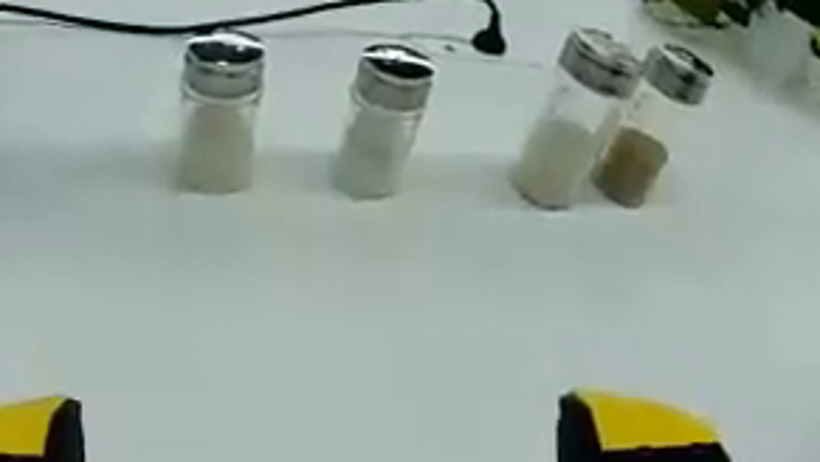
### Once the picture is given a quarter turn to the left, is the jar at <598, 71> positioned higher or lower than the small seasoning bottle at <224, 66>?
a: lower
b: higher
b

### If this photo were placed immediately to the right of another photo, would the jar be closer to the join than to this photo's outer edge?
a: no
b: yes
a

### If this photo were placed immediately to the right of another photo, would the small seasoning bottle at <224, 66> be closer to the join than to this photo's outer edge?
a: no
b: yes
b

